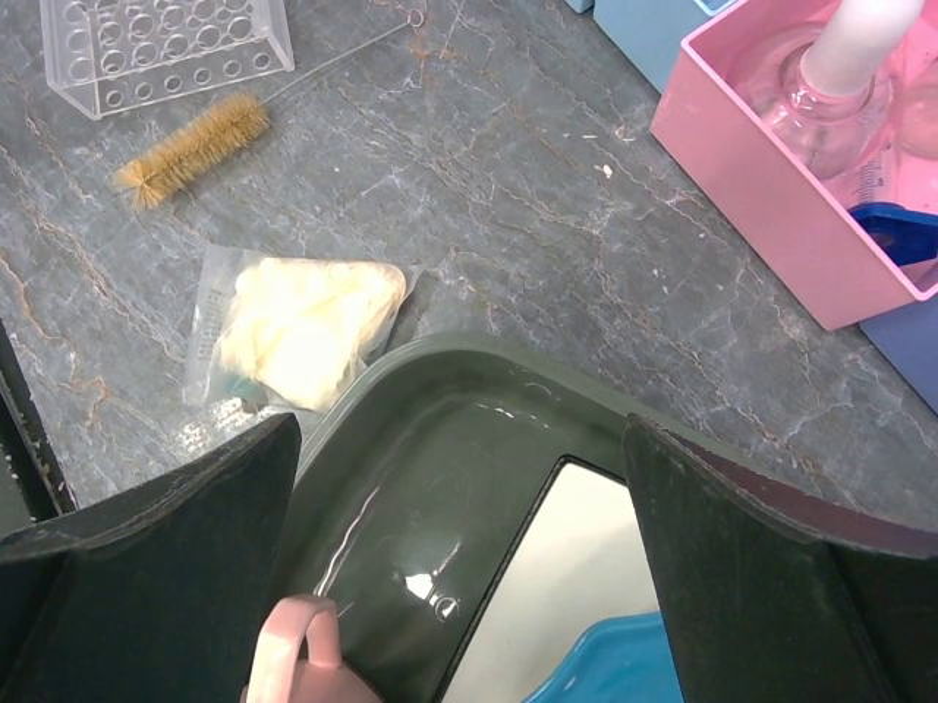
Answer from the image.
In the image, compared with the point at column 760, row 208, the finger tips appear lower.
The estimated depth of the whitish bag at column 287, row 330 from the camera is 29.7 cm.
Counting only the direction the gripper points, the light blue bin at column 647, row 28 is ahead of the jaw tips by 24.0 cm.
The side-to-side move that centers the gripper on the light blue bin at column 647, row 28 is 9.8 cm right.
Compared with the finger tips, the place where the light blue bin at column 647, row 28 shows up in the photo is higher.
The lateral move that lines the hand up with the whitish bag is 9.0 cm left.
